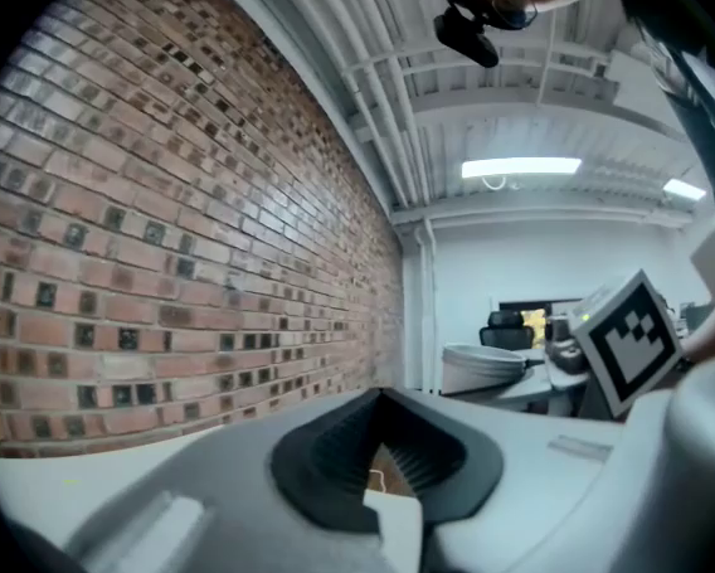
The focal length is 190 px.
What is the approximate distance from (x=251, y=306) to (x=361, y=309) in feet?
2.787

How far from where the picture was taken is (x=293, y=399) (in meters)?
0.648

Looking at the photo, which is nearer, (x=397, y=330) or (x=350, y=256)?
(x=350, y=256)

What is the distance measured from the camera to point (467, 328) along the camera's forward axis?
219.3 centimetres

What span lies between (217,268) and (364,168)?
4.921 feet

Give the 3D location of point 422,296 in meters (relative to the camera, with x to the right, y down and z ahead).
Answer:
(0.854, 0.130, 2.401)

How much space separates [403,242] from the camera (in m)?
2.869

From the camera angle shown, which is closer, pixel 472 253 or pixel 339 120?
pixel 339 120

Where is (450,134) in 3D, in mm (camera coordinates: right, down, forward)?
(879, -1522, 1458)

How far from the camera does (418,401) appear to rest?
0.085m

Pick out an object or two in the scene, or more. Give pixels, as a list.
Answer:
- cups [484, 365]

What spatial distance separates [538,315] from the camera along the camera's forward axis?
79.81 inches

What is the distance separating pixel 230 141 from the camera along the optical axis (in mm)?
459

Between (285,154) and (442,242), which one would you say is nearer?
(285,154)

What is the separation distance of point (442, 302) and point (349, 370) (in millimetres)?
1785

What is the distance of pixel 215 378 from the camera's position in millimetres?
407

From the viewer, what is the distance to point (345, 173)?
1.189 meters

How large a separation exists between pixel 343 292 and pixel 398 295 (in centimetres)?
140.9
